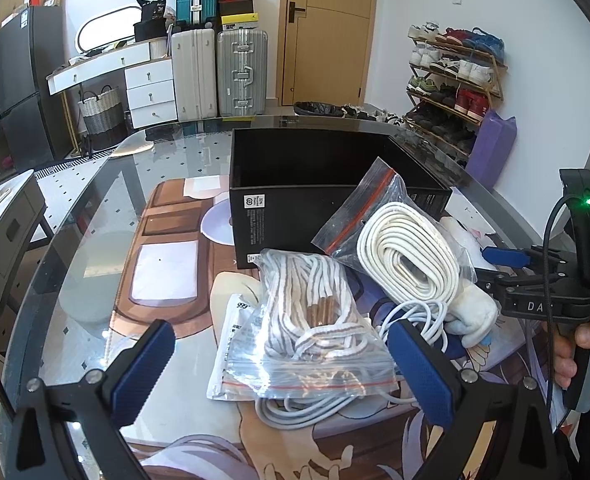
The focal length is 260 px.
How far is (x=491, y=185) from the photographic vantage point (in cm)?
120.6

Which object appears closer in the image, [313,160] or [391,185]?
[391,185]

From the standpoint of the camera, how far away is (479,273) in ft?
0.565

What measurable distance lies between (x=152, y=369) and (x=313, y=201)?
132 mm

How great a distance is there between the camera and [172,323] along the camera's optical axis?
15.6 cm

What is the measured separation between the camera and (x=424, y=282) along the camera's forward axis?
0.501 feet

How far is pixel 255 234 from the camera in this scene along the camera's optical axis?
0.571ft

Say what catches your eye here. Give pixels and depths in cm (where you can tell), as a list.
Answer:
- black box (325, 204): 16.7 cm
- bagged striped cord (313, 324)
- bagged white rope (404, 258)

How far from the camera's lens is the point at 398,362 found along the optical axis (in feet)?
0.303

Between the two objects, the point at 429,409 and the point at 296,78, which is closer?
the point at 429,409

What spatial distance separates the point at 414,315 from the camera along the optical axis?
0.147m

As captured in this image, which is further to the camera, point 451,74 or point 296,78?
point 296,78

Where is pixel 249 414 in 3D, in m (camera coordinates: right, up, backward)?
(-0.025, -0.099, -0.119)

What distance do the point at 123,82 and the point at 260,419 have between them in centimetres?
225.8

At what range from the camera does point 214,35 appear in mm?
1228

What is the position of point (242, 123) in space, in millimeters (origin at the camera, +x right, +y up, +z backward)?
(-108, 243, -486)

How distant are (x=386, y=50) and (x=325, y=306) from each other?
261.5 cm

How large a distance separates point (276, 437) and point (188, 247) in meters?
0.166
